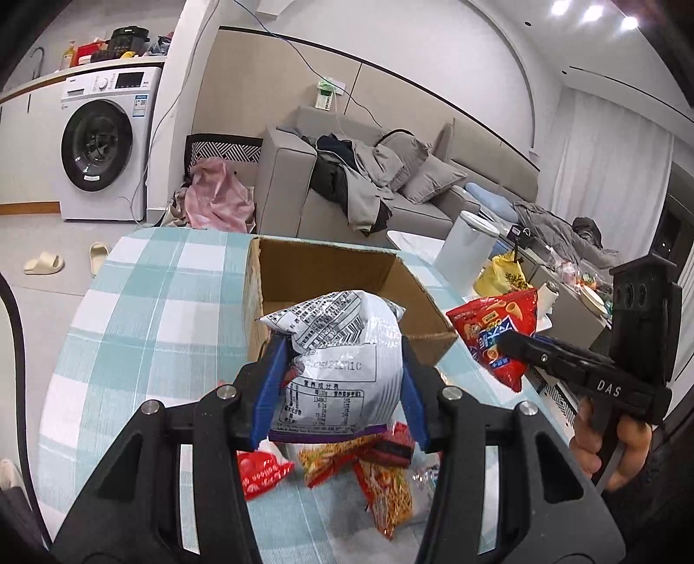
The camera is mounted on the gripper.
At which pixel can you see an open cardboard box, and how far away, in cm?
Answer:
column 269, row 304, 35.2 cm
